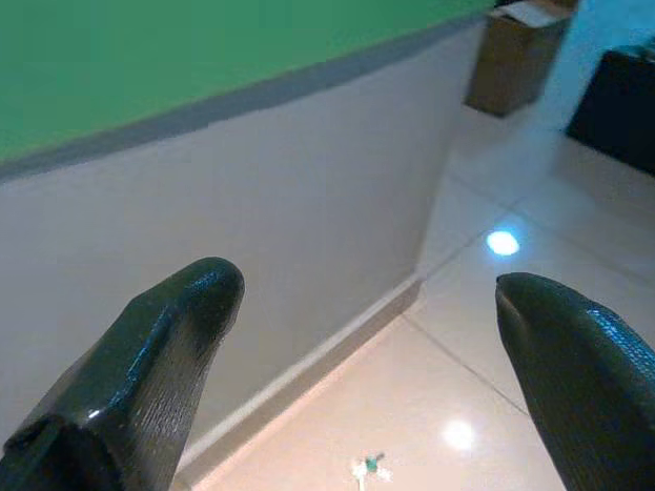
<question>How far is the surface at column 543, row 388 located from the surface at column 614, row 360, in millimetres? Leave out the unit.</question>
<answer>19</answer>
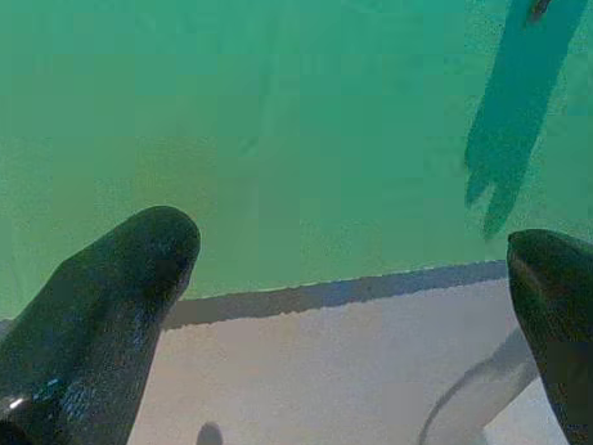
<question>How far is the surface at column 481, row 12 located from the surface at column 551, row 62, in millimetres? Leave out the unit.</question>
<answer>44</answer>
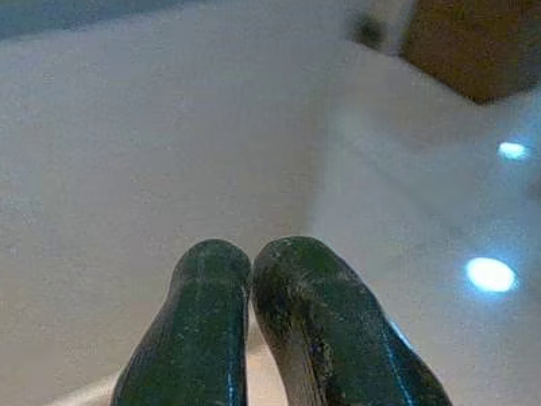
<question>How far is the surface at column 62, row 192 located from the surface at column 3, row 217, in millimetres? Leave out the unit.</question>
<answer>61</answer>
